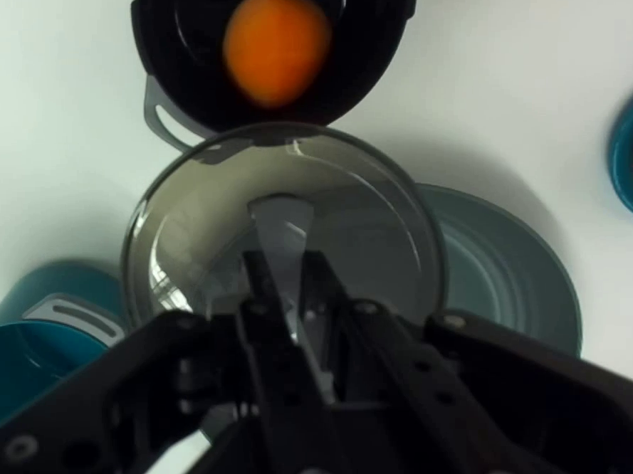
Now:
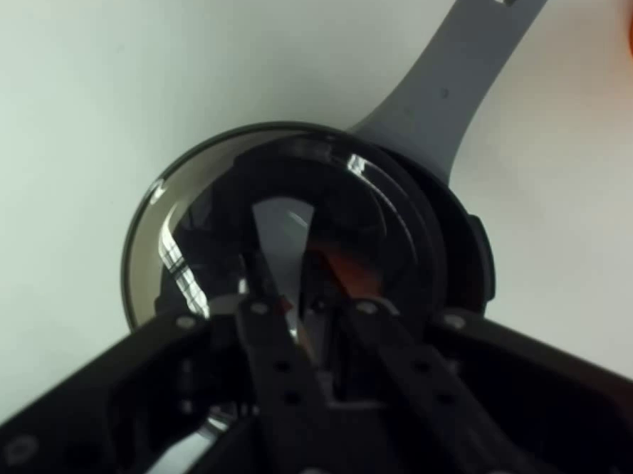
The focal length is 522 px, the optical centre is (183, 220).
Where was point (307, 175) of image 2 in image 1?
moved
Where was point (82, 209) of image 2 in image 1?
[77, 27]
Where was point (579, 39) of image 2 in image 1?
out of view
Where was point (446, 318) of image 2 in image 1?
on the gripper
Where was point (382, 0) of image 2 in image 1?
out of view
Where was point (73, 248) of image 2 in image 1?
[73, 65]
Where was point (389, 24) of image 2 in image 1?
out of view
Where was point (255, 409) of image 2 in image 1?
on the gripper
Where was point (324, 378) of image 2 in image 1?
on the gripper
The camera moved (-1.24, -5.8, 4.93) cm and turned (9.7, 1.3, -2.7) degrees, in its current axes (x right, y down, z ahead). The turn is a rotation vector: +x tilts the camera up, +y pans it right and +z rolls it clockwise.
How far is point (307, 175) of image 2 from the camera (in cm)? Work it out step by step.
In image 1: it moved, so can't triangulate
Estimated depth ≈ 17.8 cm
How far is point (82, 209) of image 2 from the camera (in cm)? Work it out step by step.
In image 1: (77, 27)
Lens distortion: small
With the camera's turn undone = (77, 27) rotated by (-9.7, -1.3, 2.7) degrees = (77, 117)
Shift in y = 117 − 209 = -92 px
Pixels from centre = 117 − 220 = -103 px
Depth = (focal length × move down − pixels from centre × move ahead) / shift = (522 × (-5.8) − (-103) × 4.93) / (-92) = (-3027.6 − (-507.79)) / (-92) = -2519.81 / (-92) = 27.4 cm
